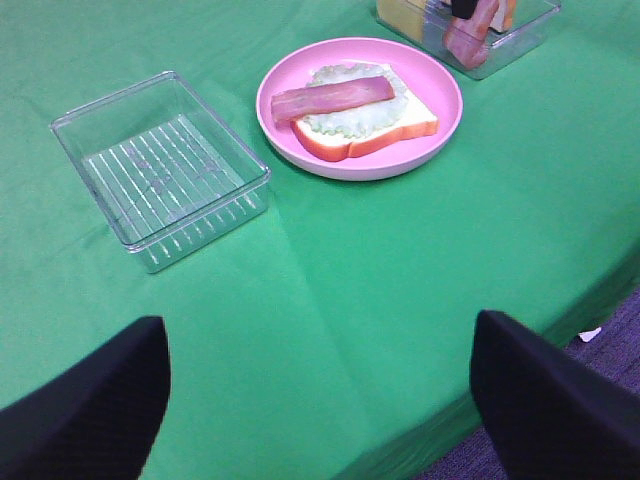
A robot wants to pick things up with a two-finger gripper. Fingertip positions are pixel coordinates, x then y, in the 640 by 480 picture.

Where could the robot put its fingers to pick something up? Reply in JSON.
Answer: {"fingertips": [[203, 148], [245, 137]]}

